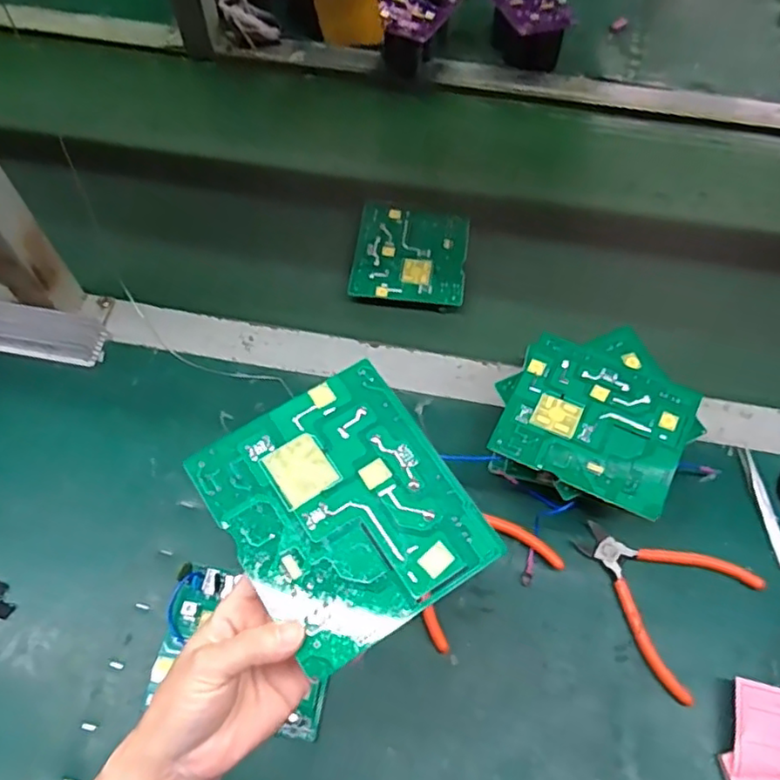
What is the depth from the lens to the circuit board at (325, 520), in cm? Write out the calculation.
Edges: (267, 411), (409, 622)
True size parallel to the image plane: about 13.0 cm
Size in the image = sqrt((409 - 267)^2 + (622 - 411)^2) = 254 px
Focal length: about 610 px
Depth = focal length * true size / size in the image = 610 * 13.0 / 254 = 31.2 cm
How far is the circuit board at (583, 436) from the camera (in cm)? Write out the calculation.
Edges: (497, 383), (675, 474)
True size parallel to the image plane: about 15.3 cm
Size in the image = sqrt((675 - 497)^2 + (474 - 383)^2) = 200 px
Depth = focal length * true size / size in the image = 610 * 15.3 / 200 = 46.7 cm
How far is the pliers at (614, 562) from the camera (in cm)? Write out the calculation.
Edges: (588, 521), (691, 706)
True size parallel to the image plane: about 17.4 cm
Size in the image = sqrt((691 - 588)^2 + (706 - 521)^2) = 212 px
Depth = focal length * true size / size in the image = 610 * 17.4 / 212 = 50.1 cm
